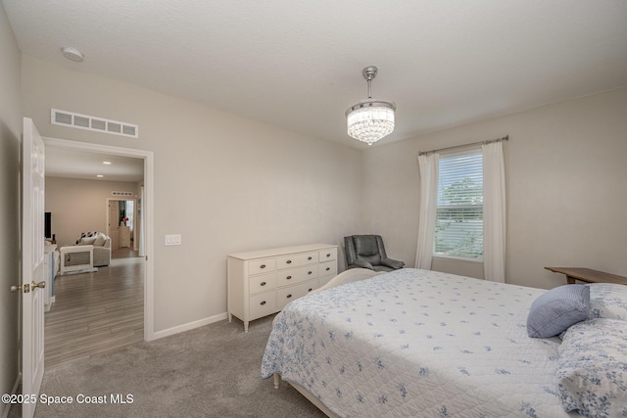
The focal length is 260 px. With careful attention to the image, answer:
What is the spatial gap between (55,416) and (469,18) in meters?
3.88

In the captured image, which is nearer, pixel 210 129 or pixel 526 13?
pixel 526 13

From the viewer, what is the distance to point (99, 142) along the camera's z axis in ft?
8.35

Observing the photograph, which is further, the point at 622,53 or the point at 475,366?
the point at 622,53

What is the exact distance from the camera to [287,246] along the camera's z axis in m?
4.11

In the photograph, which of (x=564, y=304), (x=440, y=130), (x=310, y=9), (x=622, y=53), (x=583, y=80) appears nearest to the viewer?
(x=564, y=304)

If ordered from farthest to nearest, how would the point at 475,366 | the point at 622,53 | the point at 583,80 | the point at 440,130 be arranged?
the point at 440,130
the point at 583,80
the point at 622,53
the point at 475,366

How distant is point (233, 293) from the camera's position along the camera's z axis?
3.25 m

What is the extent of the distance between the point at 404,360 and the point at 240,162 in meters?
3.02

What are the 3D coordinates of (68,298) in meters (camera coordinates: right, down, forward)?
(-3.85, 1.40, 4.13)

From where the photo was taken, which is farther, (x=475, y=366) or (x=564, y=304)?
(x=564, y=304)

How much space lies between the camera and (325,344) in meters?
1.63

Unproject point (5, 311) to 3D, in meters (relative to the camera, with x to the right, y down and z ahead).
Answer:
(-2.04, 0.68, 1.74)

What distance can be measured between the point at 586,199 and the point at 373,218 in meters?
2.88

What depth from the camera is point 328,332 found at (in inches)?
64.5

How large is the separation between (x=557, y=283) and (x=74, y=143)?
541cm

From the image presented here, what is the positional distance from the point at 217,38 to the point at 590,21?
2.65 meters

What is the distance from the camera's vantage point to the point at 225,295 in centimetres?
340

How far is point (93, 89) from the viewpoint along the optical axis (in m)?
2.51

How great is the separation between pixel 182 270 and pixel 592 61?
4493 mm

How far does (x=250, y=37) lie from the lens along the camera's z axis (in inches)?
77.8

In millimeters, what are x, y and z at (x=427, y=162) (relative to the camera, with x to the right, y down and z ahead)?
(1827, -753, 4211)

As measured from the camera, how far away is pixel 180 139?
9.99 feet
